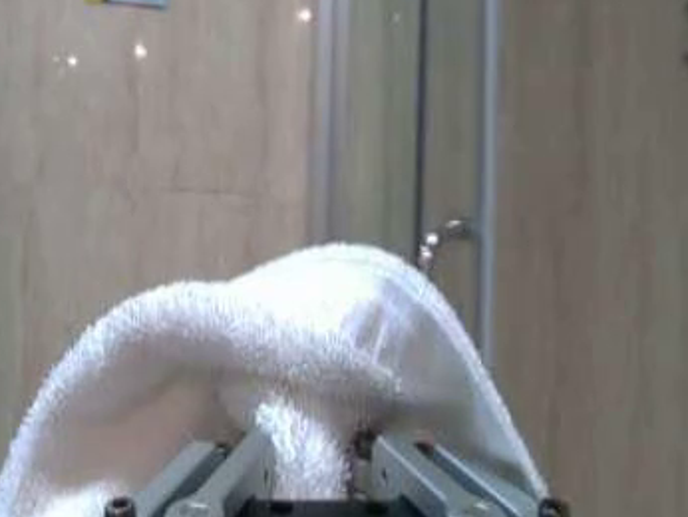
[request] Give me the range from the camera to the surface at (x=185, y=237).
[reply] 95.8 cm
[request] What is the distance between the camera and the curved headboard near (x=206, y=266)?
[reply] No curved headboard visible
